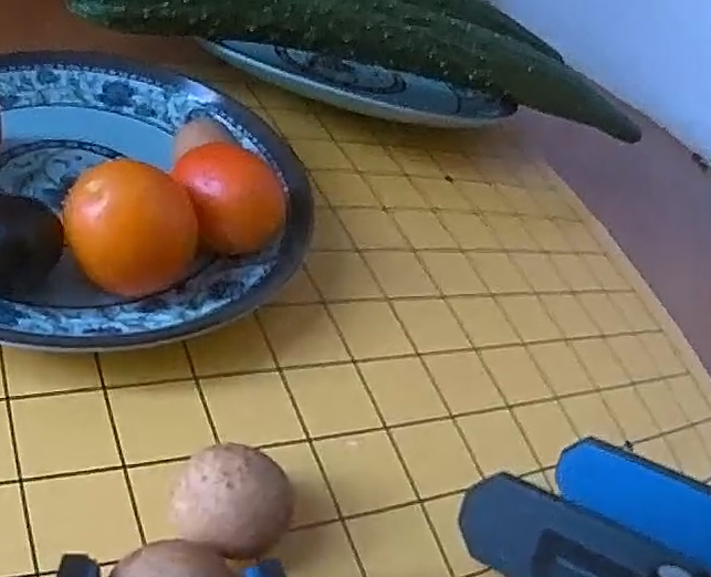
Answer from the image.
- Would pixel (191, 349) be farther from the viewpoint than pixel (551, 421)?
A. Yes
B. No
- B
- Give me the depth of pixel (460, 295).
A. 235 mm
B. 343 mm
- A
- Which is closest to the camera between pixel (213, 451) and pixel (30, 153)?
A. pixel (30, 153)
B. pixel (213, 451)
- B
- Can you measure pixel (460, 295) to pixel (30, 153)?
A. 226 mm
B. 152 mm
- B
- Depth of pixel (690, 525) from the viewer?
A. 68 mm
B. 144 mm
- B
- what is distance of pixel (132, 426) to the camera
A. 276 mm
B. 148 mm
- B
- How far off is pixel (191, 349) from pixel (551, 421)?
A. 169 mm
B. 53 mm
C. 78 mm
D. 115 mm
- D
